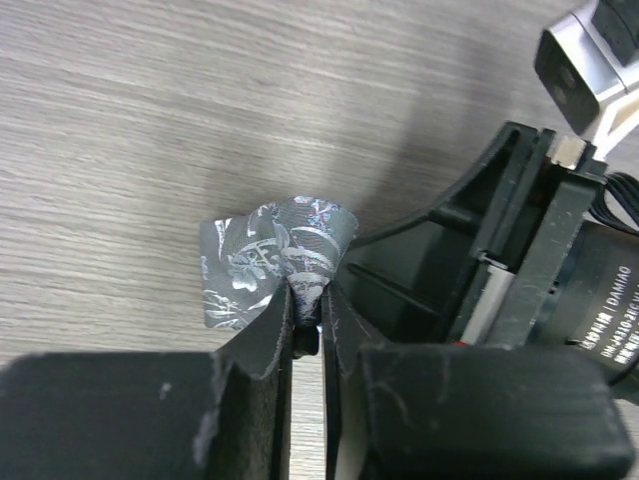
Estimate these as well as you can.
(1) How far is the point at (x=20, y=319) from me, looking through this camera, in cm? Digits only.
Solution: 18.4
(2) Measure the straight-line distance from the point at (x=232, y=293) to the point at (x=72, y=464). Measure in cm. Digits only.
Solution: 13.4
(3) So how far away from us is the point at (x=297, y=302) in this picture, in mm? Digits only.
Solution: 133
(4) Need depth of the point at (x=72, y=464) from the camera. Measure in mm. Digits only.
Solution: 28
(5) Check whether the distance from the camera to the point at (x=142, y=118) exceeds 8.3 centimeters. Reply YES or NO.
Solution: YES.
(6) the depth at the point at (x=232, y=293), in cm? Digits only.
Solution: 16.1
